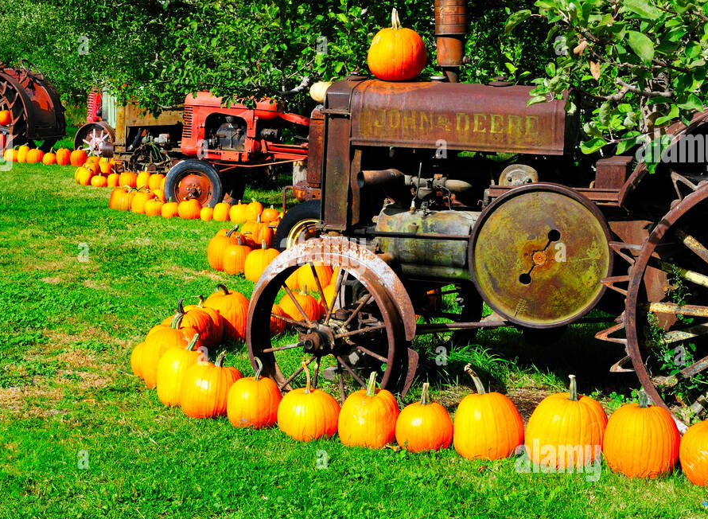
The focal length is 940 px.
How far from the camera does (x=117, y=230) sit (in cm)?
1387

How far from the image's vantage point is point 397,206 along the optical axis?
22.8 ft

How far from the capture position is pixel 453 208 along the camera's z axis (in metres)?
7.05

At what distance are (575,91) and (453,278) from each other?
1503mm

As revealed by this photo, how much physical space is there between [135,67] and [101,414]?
44.9 feet

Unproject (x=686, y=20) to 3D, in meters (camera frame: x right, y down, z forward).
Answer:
(1.74, -1.25, 5.02)

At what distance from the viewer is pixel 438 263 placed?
21.6 feet

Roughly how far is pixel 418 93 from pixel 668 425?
2720 mm

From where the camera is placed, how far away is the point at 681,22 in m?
4.83

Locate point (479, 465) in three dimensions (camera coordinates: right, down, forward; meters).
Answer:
(0.76, 1.26, 5.72)

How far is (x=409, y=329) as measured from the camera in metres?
6.24

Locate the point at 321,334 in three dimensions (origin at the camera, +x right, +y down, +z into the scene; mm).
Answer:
(-227, 528, 6564)

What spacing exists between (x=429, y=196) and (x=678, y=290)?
6.12 ft

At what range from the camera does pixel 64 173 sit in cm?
2083

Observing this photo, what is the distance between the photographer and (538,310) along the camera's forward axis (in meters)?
6.10

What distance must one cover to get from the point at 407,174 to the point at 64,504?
11.5ft

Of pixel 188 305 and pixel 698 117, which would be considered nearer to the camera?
pixel 698 117

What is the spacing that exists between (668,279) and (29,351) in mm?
5163

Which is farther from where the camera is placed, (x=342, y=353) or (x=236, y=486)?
(x=342, y=353)

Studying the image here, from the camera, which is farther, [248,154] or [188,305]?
[248,154]

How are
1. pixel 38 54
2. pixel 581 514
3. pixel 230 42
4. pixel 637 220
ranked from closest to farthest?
pixel 581 514 → pixel 637 220 → pixel 230 42 → pixel 38 54

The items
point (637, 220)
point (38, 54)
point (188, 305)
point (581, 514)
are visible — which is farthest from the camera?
point (38, 54)

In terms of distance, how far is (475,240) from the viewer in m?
6.22
